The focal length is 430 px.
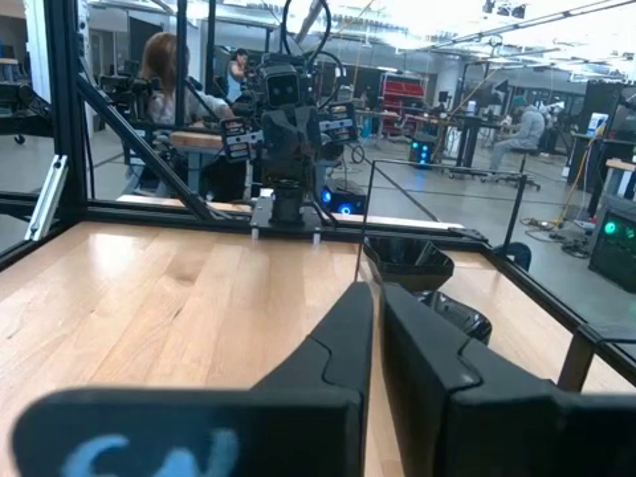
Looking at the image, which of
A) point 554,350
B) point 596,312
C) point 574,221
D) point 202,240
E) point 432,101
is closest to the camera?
point 554,350

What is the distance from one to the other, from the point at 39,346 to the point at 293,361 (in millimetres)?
426

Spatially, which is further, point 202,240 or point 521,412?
point 202,240

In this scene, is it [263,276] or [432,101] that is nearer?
[263,276]

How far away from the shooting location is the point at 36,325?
0.43 meters

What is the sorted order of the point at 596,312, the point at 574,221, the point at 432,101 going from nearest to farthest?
the point at 596,312 → the point at 574,221 → the point at 432,101

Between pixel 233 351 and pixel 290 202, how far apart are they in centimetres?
36.1

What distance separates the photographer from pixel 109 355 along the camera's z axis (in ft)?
1.31

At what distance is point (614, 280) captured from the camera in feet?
9.22

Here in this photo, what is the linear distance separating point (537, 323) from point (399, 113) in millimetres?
3924

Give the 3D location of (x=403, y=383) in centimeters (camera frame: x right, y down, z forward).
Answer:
(1.6, 2.8, 8.2)

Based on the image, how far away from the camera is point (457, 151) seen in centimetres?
421.0

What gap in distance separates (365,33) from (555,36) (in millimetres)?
1841

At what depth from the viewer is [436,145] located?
4.12m

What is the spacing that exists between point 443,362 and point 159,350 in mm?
397

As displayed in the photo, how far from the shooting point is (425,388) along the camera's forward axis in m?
0.07

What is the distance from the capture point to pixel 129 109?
218.5cm

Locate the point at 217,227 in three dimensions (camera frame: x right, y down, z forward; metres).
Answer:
(-0.172, -0.019, 0.748)

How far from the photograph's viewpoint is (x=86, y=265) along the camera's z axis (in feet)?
1.88

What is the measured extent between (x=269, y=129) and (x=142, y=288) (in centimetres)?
25.5

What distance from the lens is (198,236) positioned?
2.349 feet

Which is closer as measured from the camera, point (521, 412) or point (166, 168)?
point (521, 412)

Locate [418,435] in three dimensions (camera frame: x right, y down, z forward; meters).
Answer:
(0.018, 0.035, 0.075)
